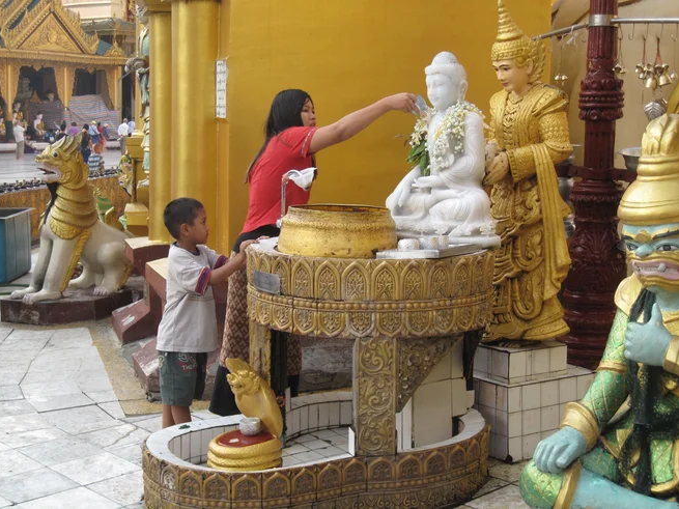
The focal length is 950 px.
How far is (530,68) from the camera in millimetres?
4751

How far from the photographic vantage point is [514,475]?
446cm

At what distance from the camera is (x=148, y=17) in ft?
30.9

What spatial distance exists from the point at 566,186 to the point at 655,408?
3.91 metres

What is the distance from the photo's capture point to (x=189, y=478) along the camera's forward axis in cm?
384

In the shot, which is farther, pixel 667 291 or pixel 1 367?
pixel 1 367

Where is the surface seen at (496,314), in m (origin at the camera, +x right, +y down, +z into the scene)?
(0.80, 0.31, 4.82)

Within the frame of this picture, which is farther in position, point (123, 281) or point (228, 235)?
point (123, 281)

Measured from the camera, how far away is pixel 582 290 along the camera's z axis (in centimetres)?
604

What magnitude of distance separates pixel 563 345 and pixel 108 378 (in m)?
3.45

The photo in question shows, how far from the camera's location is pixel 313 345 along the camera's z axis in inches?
245

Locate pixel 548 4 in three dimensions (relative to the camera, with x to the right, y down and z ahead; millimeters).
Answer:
(1526, -1821, 6907)

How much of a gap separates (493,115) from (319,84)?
6.35 feet

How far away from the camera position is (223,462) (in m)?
3.88

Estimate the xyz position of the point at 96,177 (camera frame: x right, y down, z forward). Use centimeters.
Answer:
(-428, -135, 1672)

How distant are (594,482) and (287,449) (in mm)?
1837

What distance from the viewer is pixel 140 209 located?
1131cm

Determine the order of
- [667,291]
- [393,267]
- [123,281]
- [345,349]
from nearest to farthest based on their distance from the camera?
[667,291], [393,267], [345,349], [123,281]

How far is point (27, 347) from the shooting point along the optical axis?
25.8ft

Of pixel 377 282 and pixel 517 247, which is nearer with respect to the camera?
pixel 377 282

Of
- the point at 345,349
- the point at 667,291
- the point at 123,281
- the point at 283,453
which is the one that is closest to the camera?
the point at 667,291

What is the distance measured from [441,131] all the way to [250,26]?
2.51m

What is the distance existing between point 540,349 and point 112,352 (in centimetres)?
408
